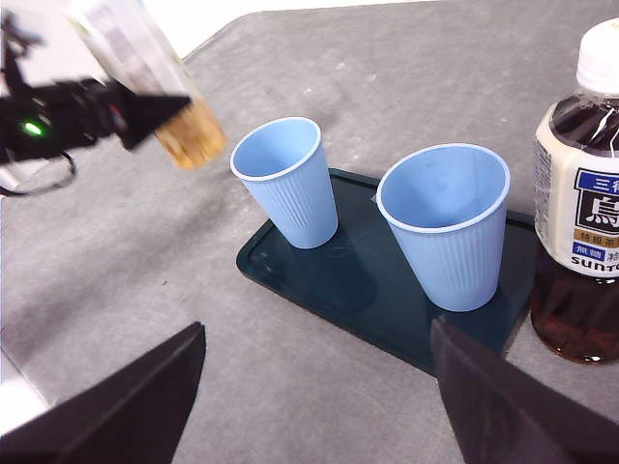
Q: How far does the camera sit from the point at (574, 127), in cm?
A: 18.4 cm
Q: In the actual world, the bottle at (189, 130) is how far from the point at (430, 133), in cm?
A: 25.1 cm
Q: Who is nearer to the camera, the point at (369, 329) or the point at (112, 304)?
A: the point at (369, 329)
